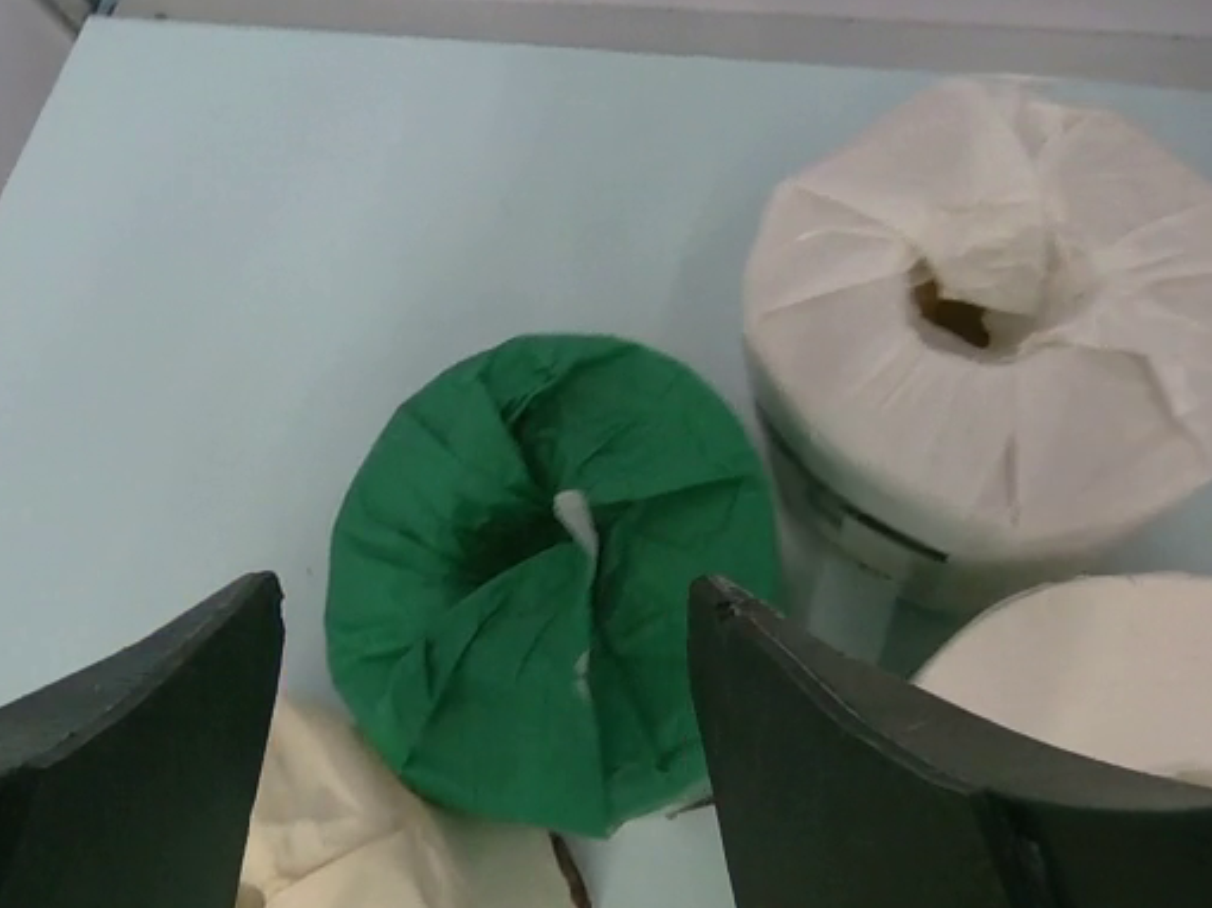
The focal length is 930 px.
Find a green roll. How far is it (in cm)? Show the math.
Position in the image: (538, 581)
Edges: (465, 814), (634, 342)
Size in the image = sqrt((634 - 465)**2 + (814 - 342)**2) = 501 px
Real size ~ 11.1 cm
Distance = focal length * real size / size in the image = 930 * 11.1 / 501 = 20.6 cm
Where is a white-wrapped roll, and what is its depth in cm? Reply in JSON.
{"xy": [989, 367], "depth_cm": 19.0}
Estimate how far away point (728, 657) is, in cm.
12.5
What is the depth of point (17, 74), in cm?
51.8
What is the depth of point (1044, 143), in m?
0.200
